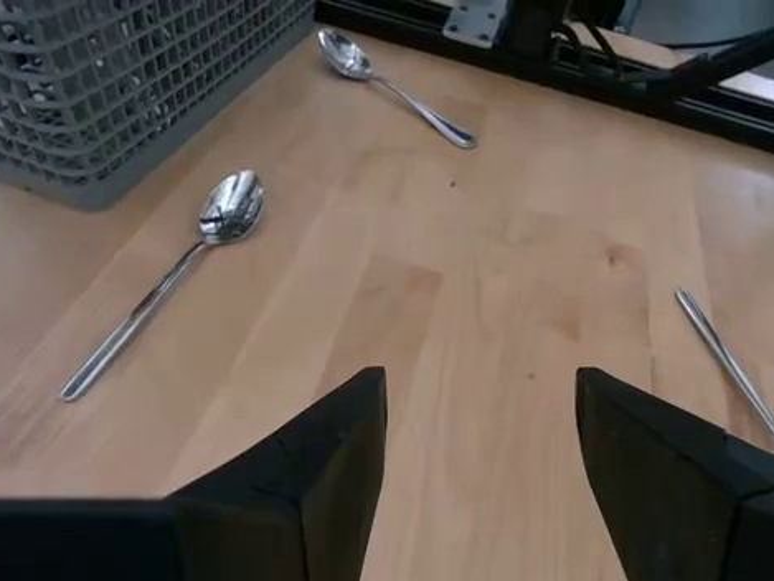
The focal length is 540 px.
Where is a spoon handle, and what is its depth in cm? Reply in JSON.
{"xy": [103, 357], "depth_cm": 27.4}
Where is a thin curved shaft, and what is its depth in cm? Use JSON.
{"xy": [697, 316], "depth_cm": 37.0}
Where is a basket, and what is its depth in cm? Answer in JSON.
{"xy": [84, 83], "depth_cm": 28.7}
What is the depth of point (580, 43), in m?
0.55
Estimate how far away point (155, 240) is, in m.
0.33
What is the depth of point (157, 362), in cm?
27.9
